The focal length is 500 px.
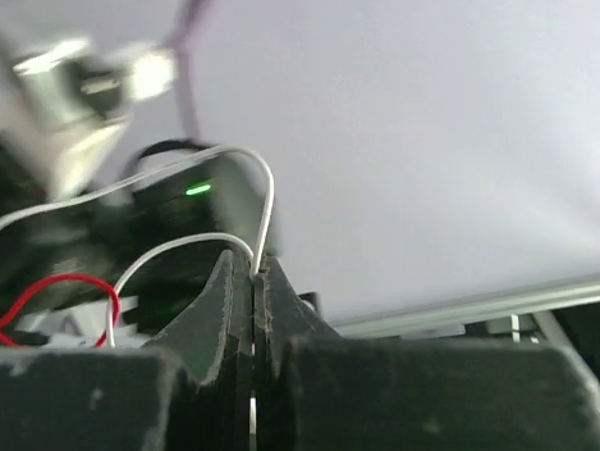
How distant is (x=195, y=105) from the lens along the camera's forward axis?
707mm

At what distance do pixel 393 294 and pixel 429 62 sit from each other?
36.7cm

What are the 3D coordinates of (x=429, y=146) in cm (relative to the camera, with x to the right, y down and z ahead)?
(18.3, -11.3, 72.6)

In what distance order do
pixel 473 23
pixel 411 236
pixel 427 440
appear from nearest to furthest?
1. pixel 427 440
2. pixel 473 23
3. pixel 411 236

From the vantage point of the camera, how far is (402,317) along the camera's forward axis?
33.43 inches

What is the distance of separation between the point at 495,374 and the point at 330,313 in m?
0.83

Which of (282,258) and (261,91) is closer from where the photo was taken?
(261,91)

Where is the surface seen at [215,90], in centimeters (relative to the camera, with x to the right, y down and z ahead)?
(-12.0, -19.1, 69.6)

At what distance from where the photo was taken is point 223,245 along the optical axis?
0.23 metres

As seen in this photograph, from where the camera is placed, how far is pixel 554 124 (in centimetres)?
70.8

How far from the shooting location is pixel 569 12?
64.5 centimetres

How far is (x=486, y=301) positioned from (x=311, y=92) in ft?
1.42

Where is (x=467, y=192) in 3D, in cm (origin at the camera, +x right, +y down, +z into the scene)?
(24.5, -4.9, 75.5)

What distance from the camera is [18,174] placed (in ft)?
0.64

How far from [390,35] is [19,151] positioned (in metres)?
0.56

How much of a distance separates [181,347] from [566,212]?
2.623 feet

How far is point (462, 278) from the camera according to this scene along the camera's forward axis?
2.685 feet

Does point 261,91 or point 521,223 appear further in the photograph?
point 521,223

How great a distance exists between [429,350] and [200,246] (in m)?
0.21

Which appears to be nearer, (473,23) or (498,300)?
(473,23)

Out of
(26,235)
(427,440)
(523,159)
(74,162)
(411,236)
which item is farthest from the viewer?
(411,236)

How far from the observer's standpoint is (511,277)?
0.81m

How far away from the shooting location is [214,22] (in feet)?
2.15
